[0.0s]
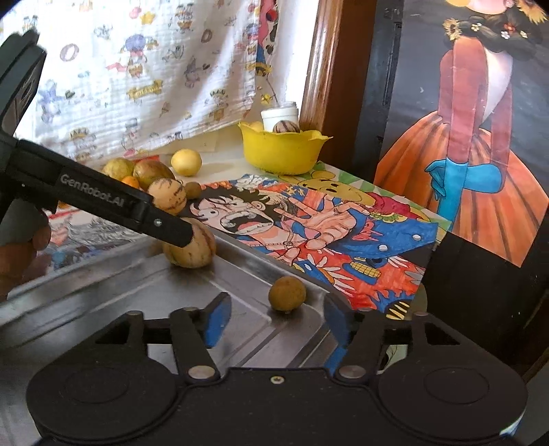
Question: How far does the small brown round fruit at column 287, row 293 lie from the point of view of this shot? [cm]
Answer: 18.5 cm

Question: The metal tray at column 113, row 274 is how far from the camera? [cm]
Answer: 19.6 cm

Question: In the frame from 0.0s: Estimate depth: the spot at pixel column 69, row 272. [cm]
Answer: 16.7 cm

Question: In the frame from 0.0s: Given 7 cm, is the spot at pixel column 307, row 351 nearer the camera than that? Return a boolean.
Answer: false

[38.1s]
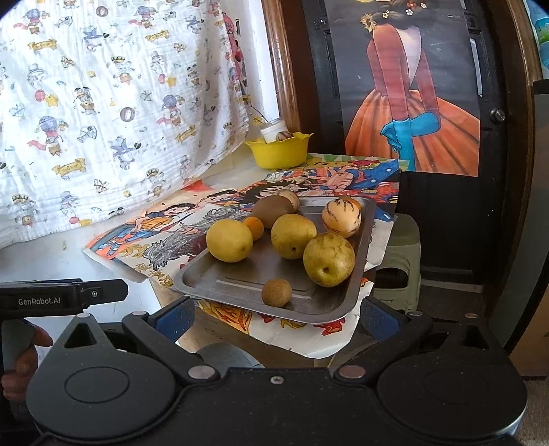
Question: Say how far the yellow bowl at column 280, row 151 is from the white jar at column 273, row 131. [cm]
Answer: 7.2 cm

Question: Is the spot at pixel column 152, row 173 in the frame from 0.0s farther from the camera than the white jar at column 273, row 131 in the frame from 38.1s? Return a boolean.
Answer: false

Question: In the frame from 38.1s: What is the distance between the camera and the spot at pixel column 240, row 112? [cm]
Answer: 75.7 cm

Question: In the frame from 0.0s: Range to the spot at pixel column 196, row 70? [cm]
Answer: 43.3 cm

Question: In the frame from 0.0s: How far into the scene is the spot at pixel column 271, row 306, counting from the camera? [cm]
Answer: 19.0 cm

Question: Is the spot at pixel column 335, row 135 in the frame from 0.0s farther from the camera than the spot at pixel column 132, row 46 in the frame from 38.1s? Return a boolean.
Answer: true

